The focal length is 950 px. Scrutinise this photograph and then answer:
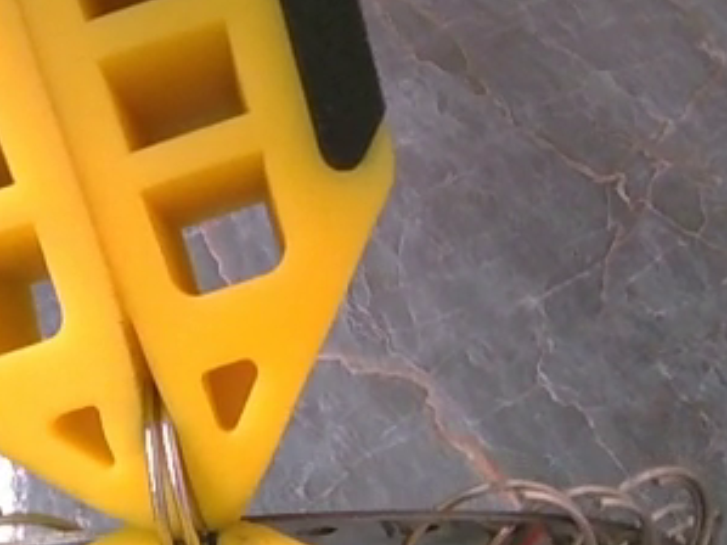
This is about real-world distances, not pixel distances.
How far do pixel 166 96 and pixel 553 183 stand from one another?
0.805 ft

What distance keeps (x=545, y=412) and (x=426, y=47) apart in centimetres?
14.6

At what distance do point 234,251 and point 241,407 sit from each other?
22.3cm

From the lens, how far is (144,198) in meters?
0.077

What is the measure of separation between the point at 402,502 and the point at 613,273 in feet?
0.310

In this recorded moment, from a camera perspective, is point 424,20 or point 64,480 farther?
point 424,20

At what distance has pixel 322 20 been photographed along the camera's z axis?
0.076m

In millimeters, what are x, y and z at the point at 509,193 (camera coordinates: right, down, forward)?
(45, -26, 313)

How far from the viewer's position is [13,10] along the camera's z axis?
70 mm

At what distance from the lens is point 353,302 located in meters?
0.294

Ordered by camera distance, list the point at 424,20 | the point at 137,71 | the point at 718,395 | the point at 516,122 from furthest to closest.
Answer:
the point at 424,20 → the point at 516,122 → the point at 718,395 → the point at 137,71

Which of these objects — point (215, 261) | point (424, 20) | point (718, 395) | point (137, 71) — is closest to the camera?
point (137, 71)

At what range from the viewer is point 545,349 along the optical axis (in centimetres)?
28.2

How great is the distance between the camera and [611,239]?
11.89 inches

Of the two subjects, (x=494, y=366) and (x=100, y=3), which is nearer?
(x=100, y=3)

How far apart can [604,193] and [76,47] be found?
0.846 feet

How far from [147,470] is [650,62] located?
29.8 cm

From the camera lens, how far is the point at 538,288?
294 mm

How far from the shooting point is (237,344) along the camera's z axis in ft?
0.267

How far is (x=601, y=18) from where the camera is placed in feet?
1.160

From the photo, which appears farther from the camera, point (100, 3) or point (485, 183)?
point (485, 183)

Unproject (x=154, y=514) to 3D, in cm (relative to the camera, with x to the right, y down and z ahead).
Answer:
(-1.8, 2.1, 8.3)

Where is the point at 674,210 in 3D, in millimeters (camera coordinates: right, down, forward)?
(93, -19, 307)
